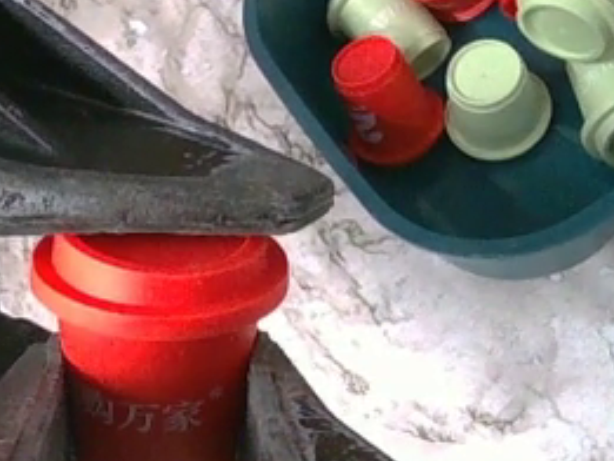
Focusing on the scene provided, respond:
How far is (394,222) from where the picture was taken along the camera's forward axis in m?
0.289

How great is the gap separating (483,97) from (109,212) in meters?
0.222

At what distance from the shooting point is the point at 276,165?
0.428ft

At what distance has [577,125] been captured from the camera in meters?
0.347

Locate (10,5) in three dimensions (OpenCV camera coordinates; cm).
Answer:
(-5.2, -4.0, 15.8)

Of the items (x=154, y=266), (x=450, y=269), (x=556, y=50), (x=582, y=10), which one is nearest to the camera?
(x=154, y=266)

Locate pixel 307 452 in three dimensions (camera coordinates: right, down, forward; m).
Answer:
(0.000, 0.023, 0.097)

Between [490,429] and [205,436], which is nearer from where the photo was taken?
[205,436]

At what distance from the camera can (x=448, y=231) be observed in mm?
349

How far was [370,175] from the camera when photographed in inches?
14.01

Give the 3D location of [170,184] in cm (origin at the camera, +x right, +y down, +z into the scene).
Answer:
(-1.8, -0.6, 12.1)

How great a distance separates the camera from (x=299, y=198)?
0.412 feet

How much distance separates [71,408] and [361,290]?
0.760ft

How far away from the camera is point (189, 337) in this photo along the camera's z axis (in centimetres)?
11.8

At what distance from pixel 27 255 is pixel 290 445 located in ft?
1.133

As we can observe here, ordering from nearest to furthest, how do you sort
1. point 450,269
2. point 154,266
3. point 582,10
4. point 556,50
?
point 154,266, point 582,10, point 556,50, point 450,269

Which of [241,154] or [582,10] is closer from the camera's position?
[241,154]

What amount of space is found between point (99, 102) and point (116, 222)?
0.038 meters

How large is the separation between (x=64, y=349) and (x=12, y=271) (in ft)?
1.009

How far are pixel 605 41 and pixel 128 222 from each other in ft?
0.745

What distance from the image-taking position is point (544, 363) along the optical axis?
1.070ft

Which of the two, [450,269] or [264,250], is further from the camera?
[450,269]

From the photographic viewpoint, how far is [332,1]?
14.37 inches
